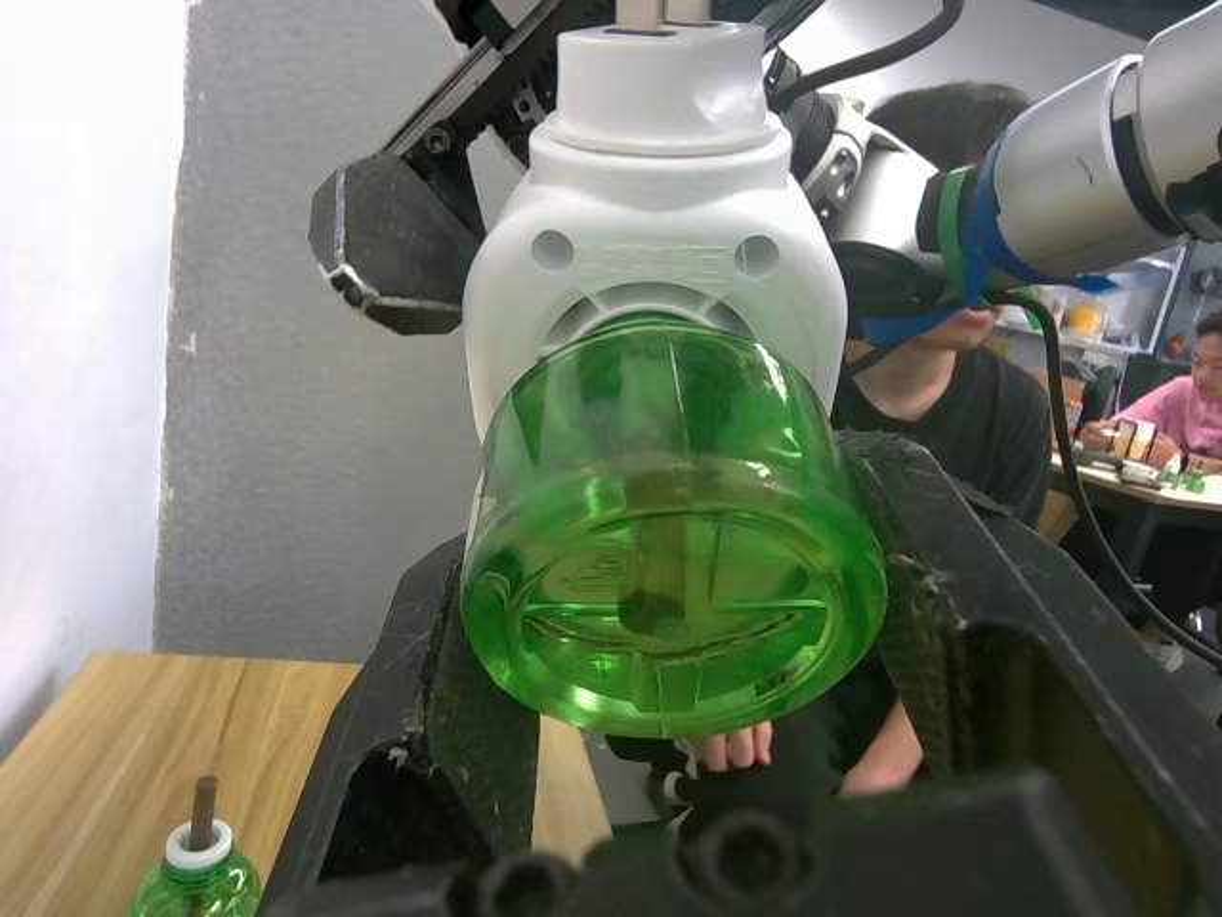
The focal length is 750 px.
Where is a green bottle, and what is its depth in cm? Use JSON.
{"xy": [673, 572], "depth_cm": 7.3}
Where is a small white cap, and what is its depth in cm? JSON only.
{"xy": [180, 858], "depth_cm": 24.4}
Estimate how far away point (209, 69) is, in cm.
52.7
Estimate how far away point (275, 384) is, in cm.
58.7
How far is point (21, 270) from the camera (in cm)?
39.3
